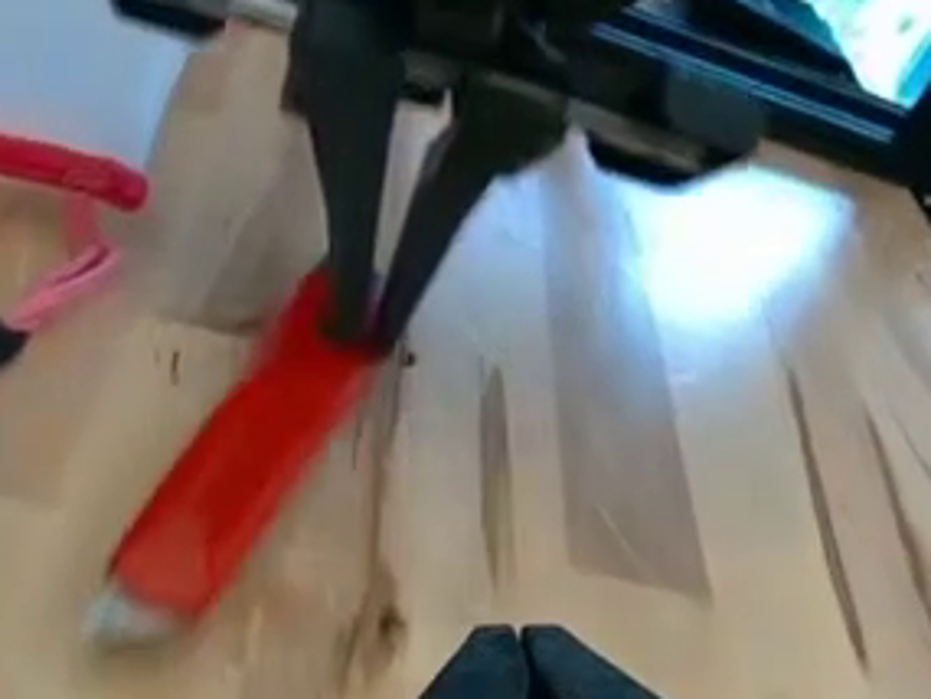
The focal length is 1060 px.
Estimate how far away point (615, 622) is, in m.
0.290
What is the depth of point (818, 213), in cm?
55.1
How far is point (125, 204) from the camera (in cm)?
33.6
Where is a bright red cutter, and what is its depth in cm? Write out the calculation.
Location: (243, 468)
Opposite edges: (190, 441), (281, 505)
Size in pixels = √((281 - 190)² + (505 - 441)²) = 111 px
True size ≈ 2.8 cm
Depth = focal length · true size / size in pixels = 1060 · 2.8 / 111 = 26.7 cm
